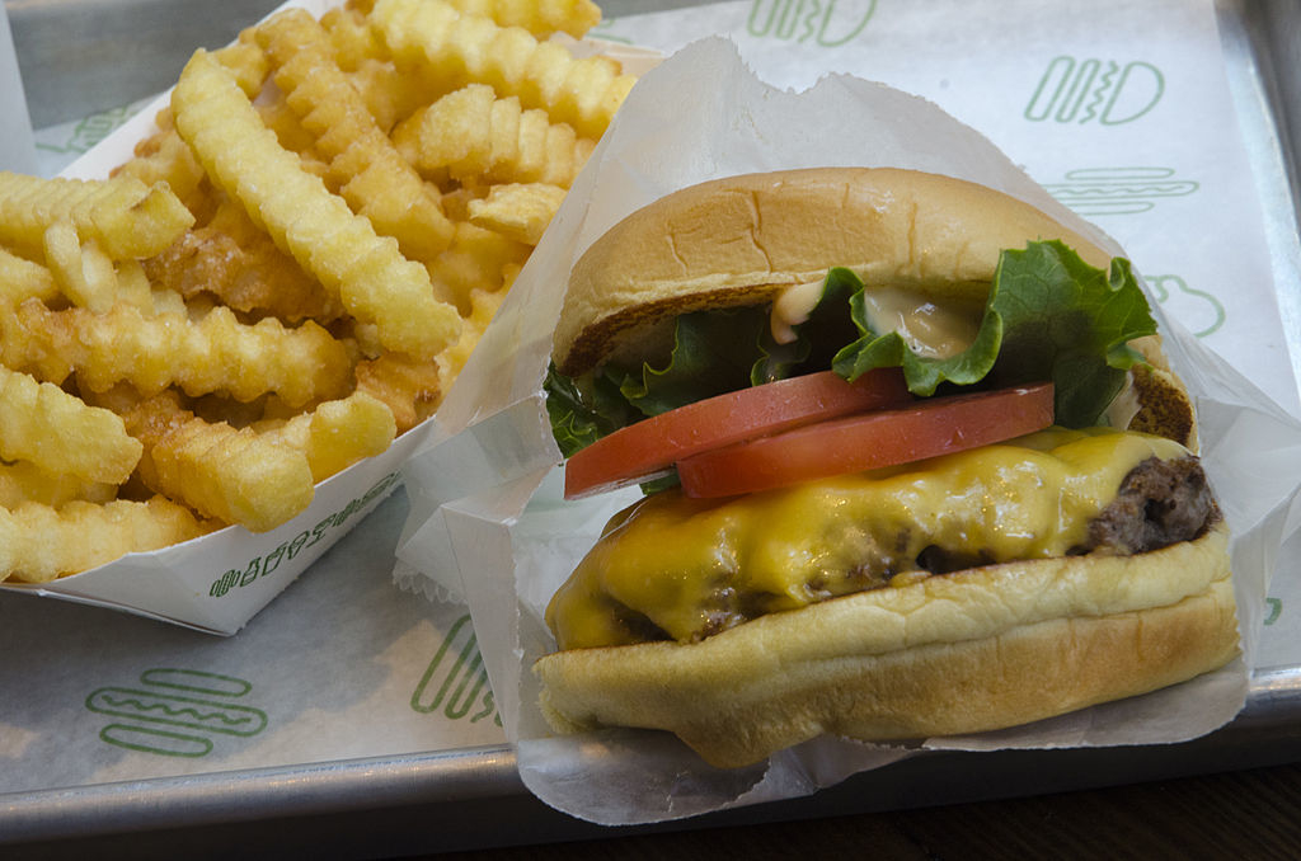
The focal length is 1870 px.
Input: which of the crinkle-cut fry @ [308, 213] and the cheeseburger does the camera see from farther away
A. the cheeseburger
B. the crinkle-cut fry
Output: B.
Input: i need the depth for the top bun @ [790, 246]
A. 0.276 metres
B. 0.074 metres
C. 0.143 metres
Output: A.
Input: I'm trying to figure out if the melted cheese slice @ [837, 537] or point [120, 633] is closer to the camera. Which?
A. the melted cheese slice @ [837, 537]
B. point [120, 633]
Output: A.
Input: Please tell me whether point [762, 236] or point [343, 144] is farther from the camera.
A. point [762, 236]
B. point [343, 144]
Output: B.
